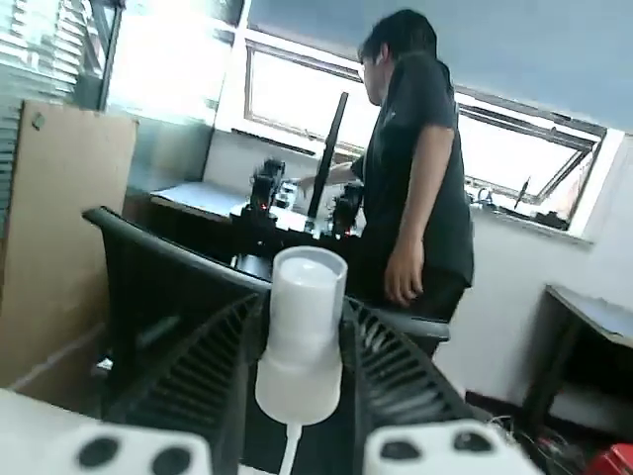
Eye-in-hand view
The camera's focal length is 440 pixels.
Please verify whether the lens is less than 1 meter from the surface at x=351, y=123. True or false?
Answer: false
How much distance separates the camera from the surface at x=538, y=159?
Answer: Around 2.07 meters.
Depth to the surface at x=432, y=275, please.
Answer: That's 0.99 meters.
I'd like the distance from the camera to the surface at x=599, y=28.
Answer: About 1.84 meters from the camera.
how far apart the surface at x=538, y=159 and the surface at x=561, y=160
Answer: That's roughly 0.10 meters.
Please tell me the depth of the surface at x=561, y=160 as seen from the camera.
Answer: Roughly 2.05 meters.
